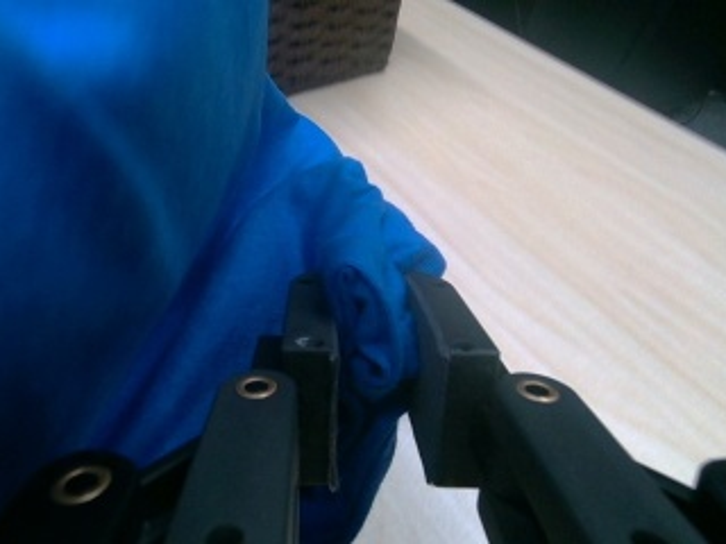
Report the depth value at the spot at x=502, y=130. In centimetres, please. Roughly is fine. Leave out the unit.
35
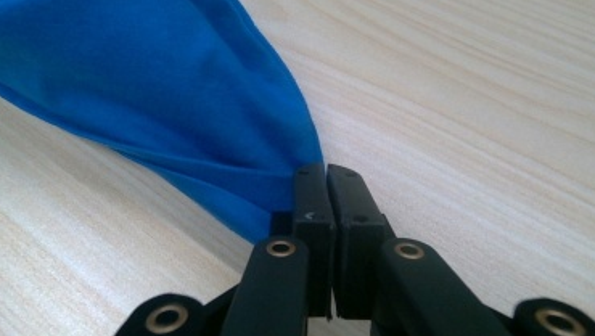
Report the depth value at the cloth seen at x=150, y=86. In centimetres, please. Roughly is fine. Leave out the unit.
12
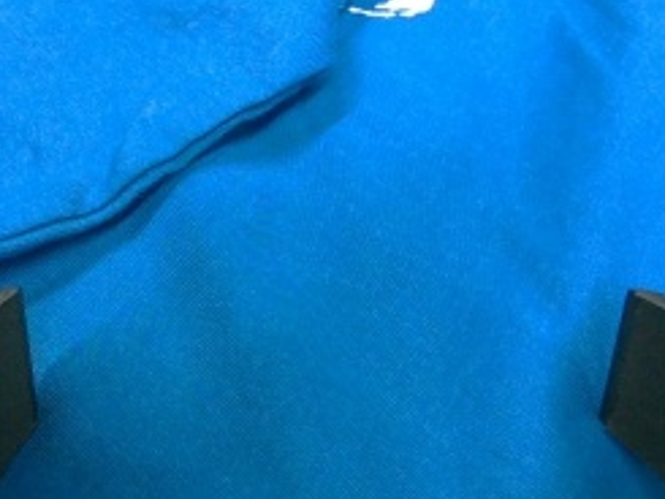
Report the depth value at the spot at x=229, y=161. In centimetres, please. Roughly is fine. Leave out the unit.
10
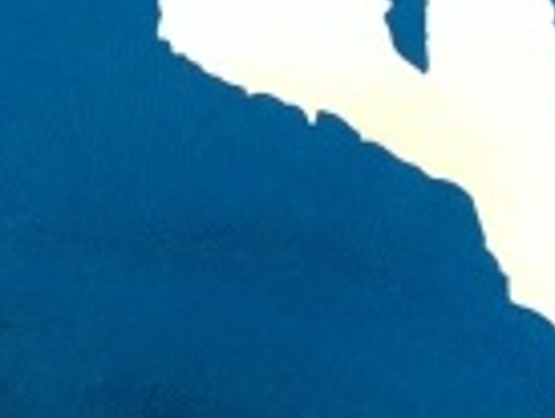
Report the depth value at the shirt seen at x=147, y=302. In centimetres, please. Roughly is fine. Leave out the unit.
10
